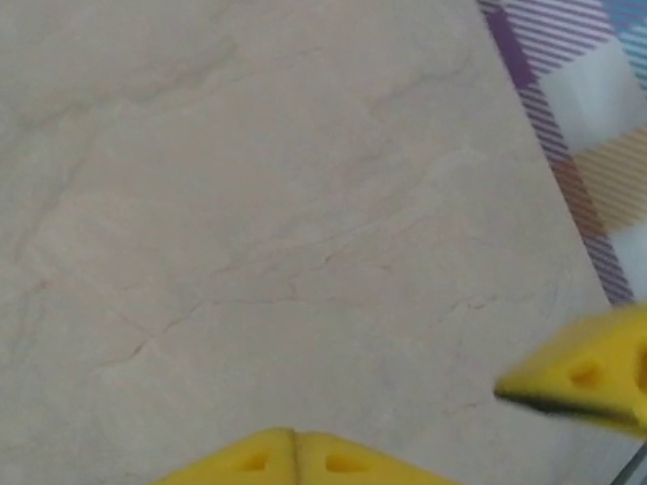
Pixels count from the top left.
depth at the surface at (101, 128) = 13.0 in.
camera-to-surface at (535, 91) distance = 26.9 in.
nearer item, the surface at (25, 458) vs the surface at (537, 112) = The surface at (25, 458).
